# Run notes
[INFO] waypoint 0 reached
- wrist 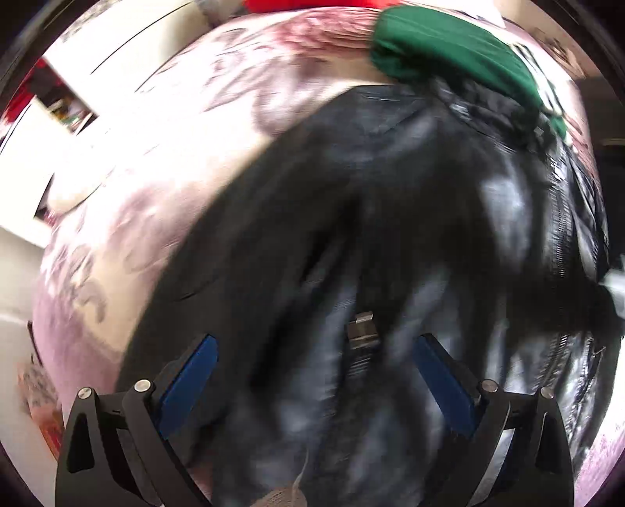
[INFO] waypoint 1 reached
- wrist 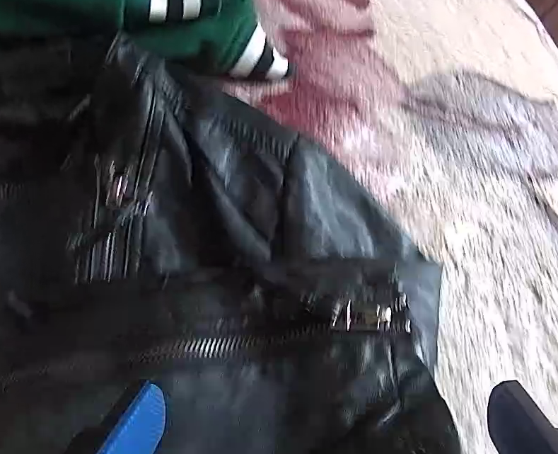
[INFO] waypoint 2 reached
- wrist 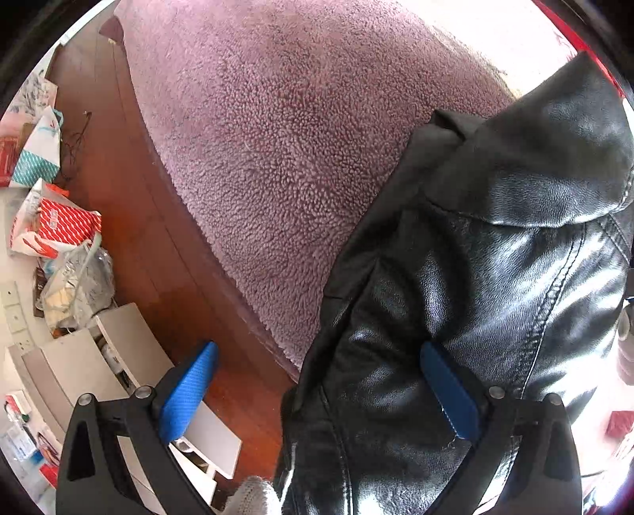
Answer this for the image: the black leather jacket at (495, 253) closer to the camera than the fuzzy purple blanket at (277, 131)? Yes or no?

Yes.

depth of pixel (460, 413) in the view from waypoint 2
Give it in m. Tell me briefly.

It's roughly 0.063m from the lens.

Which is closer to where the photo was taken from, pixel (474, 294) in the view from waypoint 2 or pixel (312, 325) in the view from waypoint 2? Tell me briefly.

Pixel (474, 294) in the view from waypoint 2, I think.

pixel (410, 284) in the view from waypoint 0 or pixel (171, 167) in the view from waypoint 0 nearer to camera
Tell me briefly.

Pixel (410, 284) in the view from waypoint 0 is closer.

